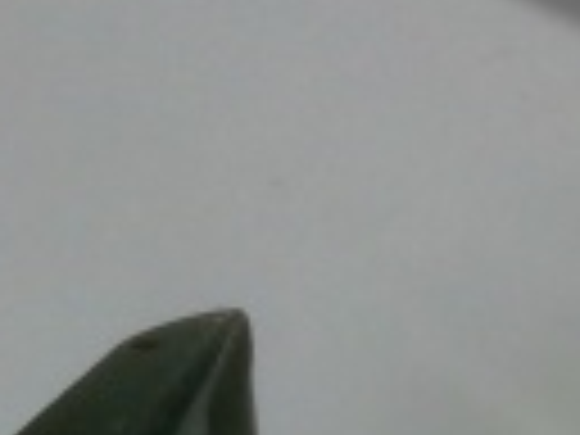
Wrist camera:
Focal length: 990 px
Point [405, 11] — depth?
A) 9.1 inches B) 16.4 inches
A
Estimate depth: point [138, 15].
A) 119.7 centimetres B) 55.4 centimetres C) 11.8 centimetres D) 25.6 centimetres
D
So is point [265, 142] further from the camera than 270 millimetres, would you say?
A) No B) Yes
A
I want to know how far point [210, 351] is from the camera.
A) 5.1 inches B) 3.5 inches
B
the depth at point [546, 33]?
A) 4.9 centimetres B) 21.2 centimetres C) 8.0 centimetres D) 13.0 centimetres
B
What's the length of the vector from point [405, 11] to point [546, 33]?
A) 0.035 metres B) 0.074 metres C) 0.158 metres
A
